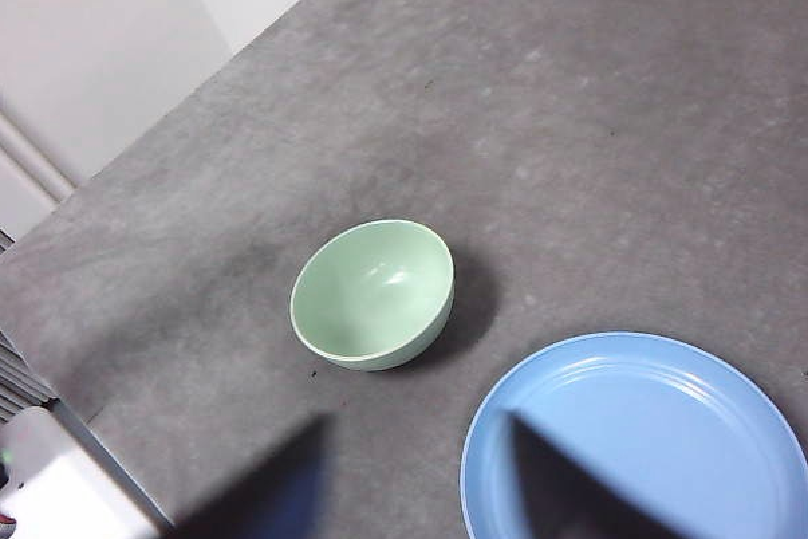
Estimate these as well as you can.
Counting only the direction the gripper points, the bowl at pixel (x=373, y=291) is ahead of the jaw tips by 37.5 cm.
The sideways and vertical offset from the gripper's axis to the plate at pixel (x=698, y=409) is 18.6 cm right and 14.8 cm down.
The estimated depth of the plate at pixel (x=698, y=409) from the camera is 39.8 cm.
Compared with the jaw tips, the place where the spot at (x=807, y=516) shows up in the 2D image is lower.
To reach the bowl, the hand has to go left.
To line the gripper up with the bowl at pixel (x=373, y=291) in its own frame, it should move 3.5 cm left and 12.0 cm down.
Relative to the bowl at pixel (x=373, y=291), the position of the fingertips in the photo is lower.
